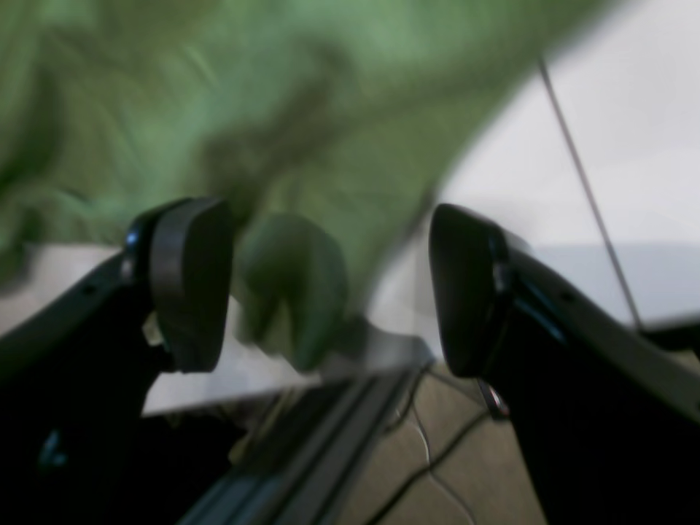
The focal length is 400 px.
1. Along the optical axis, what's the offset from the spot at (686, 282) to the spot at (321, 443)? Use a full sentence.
Behind the spot at (686, 282), at a greater camera distance, sits the spot at (321, 443), by 7.0 inches.
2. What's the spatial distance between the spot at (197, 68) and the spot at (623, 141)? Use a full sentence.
The 3D distance between the spot at (197, 68) and the spot at (623, 141) comes to 5.2 inches.
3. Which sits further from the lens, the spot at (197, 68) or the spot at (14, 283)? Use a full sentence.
Ranking the spot at (14, 283) and the spot at (197, 68) by depth, the farther comes out as the spot at (14, 283).
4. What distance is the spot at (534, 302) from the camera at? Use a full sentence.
The distance from the camera to the spot at (534, 302) is 3.0 inches.
